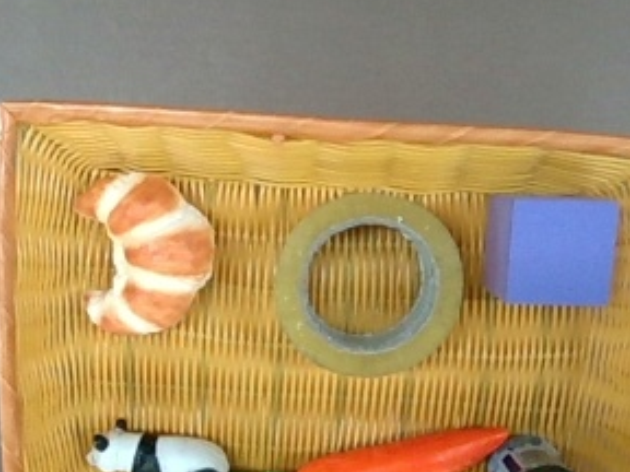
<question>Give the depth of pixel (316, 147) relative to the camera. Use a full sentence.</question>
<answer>Seen from the camera, pixel (316, 147) lies at a depth of 50.0 cm.</answer>
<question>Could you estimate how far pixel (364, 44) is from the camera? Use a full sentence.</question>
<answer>Seen from the camera, pixel (364, 44) lies at a depth of 55.0 cm.</answer>
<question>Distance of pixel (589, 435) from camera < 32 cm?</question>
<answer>no</answer>
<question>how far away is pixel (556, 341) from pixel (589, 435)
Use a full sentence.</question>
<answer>A straight line from pixel (589, 435) to pixel (556, 341) would be 6.5 cm long.</answer>
